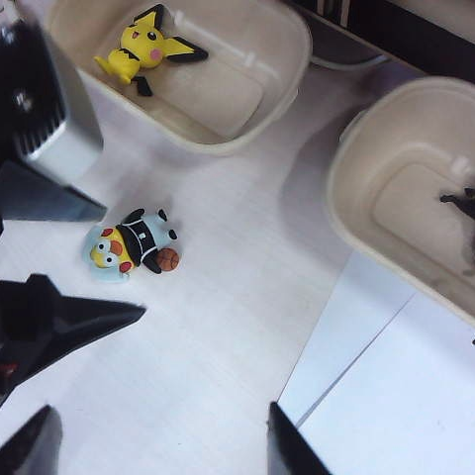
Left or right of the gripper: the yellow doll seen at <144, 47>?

left

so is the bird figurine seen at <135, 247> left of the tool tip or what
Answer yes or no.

yes

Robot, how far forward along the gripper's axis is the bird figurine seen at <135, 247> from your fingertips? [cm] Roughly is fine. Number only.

18

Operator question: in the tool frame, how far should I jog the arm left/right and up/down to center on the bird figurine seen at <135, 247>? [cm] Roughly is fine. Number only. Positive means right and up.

-4, -8

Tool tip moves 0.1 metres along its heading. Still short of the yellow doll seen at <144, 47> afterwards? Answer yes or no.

yes

